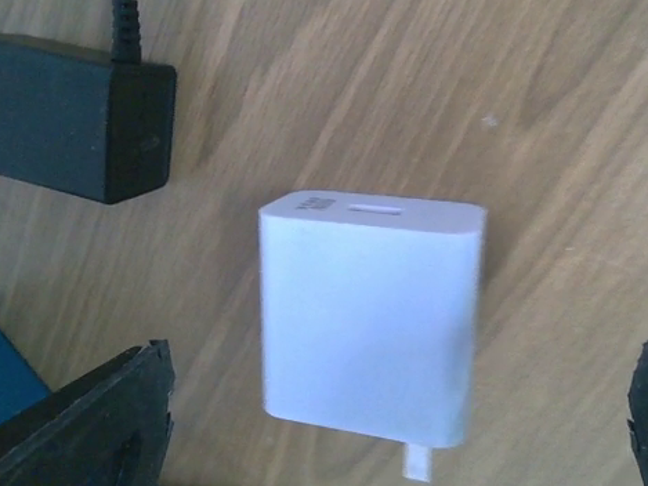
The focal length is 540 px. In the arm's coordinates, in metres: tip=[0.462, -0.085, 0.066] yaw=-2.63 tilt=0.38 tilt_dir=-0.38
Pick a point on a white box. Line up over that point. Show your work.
White box: at (370, 276)
Spot straight below the gripper: (421, 329)
Gap right in the picture ≈ -0.010 m
Gap up in the picture ≈ 0.011 m
Picture right, in the arm's axes = (cos(yaw), sin(yaw)) = (cos(-2.63), sin(-2.63)) = (-0.872, -0.490)
Picture up, in the arm's axes = (-sin(yaw), cos(yaw)) = (0.490, -0.872)
Move = gap right * picture right + gap up * picture up = -0.010 * (-0.872, -0.490) + 0.011 * (0.490, -0.872) = (0.014, -0.005) m
Target = tip + move = (0.462, -0.085) + (0.014, -0.005) = (0.476, -0.090) m
Length of the move = sqrt(0.014^2 + (-0.005)^2) = 0.015 m
Already lined up (within 0.02 m)? 0.015 < 0.02, so yes
